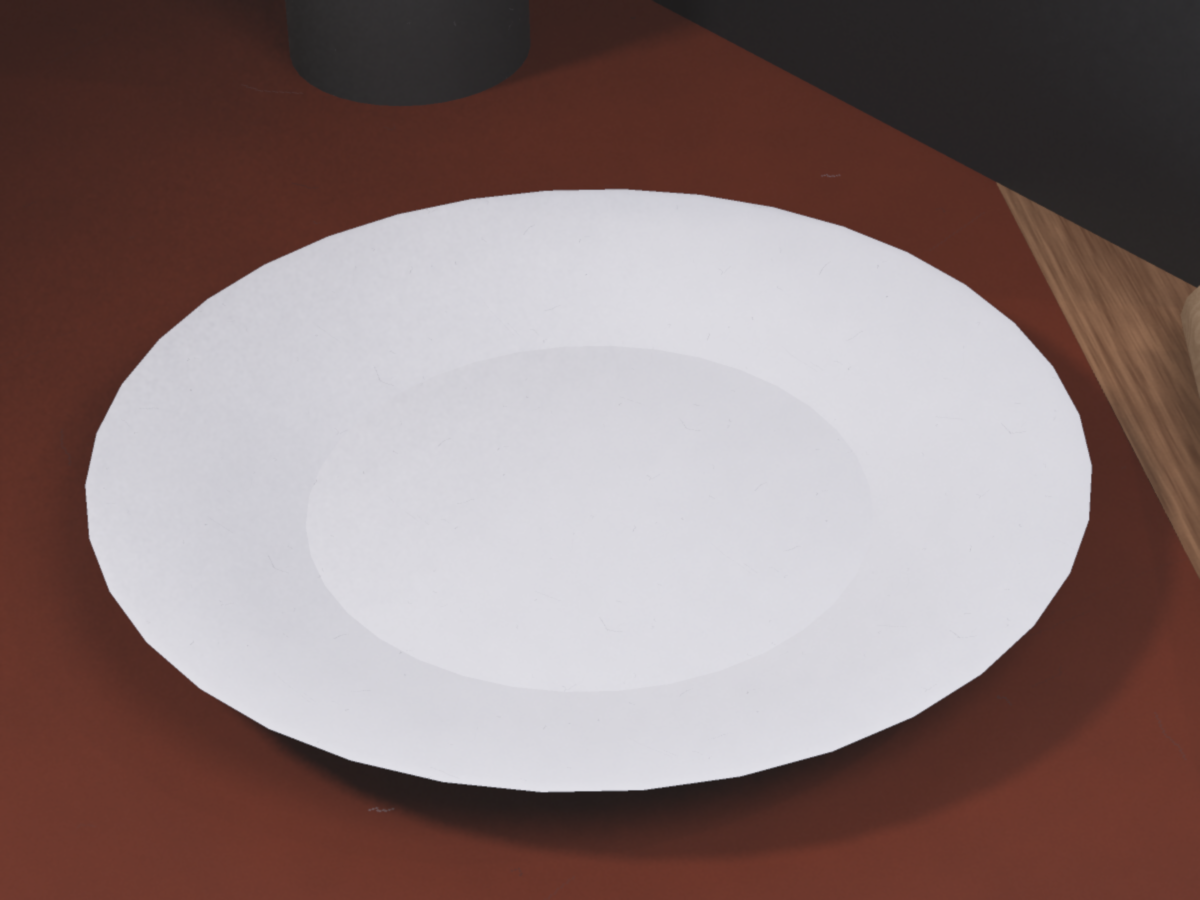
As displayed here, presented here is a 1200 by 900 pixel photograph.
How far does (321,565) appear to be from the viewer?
71.1 cm

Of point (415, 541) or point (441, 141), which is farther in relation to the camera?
point (441, 141)

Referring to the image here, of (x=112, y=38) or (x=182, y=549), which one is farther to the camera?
(x=112, y=38)

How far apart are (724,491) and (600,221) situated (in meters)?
0.110

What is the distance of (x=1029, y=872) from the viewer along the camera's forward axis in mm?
629

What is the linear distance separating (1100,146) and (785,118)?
0.111 metres

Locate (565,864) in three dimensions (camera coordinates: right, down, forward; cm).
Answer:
(-0.7, 8.9, 63.3)

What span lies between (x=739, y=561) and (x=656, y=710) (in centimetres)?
6.2

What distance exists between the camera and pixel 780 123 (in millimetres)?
886

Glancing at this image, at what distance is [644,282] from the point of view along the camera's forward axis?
797 millimetres

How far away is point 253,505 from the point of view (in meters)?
0.724

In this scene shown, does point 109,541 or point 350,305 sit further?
point 350,305

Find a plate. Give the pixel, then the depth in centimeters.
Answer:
(588, 490), 73.4 centimeters

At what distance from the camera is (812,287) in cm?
78.7

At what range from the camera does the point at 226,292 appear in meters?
0.778

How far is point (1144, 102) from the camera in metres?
0.796

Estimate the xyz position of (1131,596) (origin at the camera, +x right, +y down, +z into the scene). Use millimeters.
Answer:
(127, 35, 703)

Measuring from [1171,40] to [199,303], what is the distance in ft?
0.895
